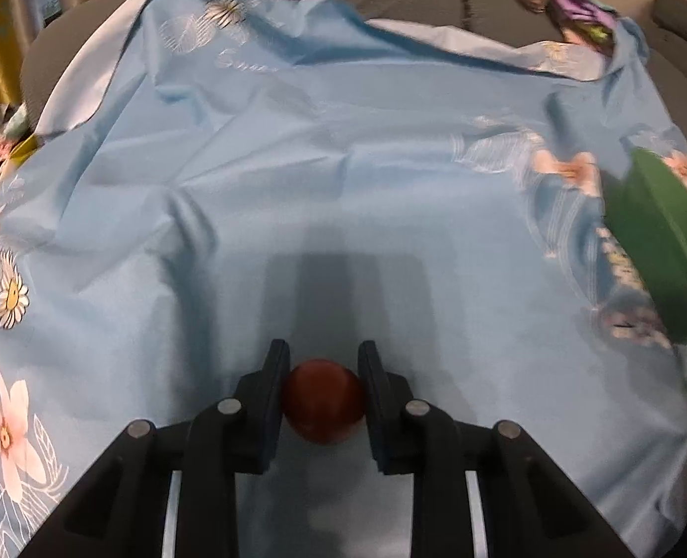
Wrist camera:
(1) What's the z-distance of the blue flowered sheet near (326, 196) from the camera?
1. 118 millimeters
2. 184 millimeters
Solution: 2.
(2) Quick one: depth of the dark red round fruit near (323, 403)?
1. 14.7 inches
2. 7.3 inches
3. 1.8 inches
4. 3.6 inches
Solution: 4.
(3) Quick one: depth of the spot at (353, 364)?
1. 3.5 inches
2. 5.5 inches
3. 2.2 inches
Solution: 2.
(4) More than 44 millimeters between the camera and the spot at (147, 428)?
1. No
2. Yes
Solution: 2.
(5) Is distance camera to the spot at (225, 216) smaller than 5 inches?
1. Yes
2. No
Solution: 2.
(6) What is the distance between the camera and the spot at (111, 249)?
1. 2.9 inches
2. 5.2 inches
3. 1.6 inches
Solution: 2.
